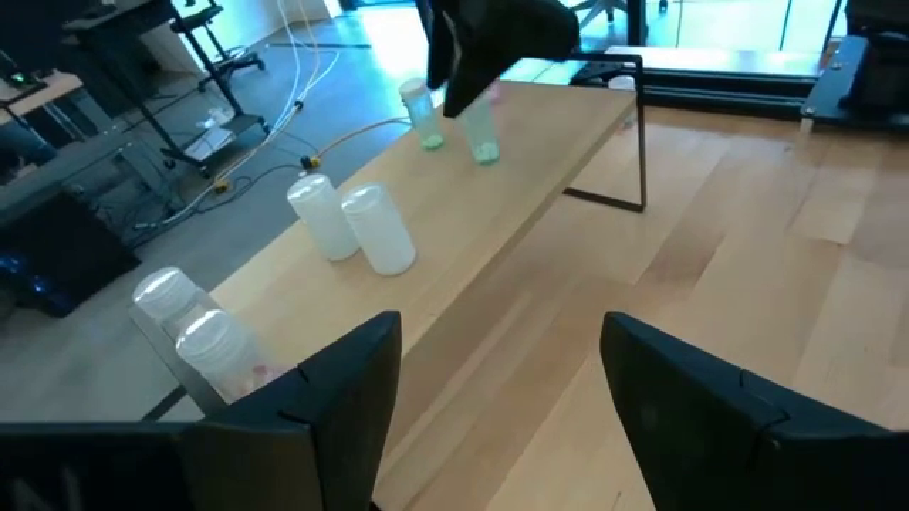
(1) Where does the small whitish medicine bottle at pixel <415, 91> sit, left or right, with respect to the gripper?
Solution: Left.
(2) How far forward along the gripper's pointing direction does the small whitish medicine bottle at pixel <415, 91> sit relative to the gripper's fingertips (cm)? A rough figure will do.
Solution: 33 cm.
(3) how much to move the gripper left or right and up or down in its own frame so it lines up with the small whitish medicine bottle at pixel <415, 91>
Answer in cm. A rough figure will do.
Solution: 5 cm left, 6 cm up.
